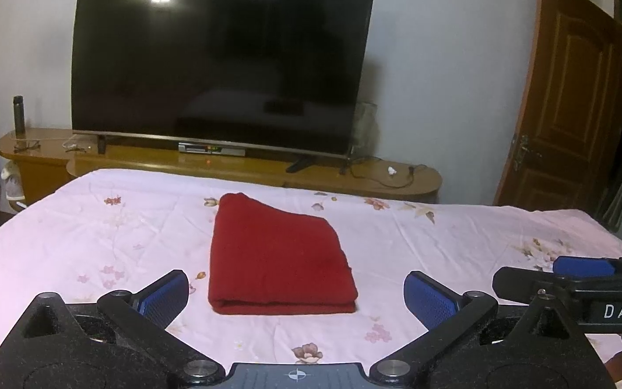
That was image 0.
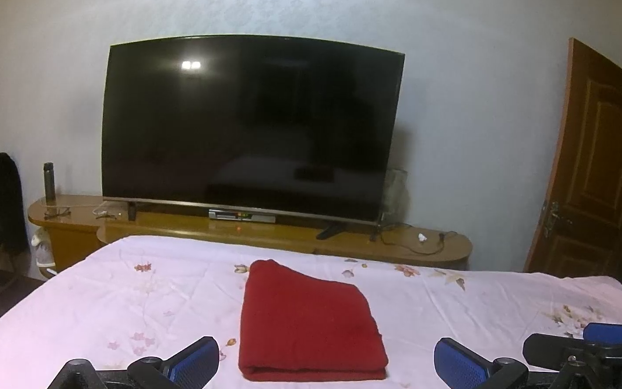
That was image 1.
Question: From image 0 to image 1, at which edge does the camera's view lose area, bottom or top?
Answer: Bottom.

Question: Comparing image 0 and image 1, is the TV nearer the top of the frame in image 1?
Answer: No.

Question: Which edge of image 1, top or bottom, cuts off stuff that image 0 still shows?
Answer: Bottom.

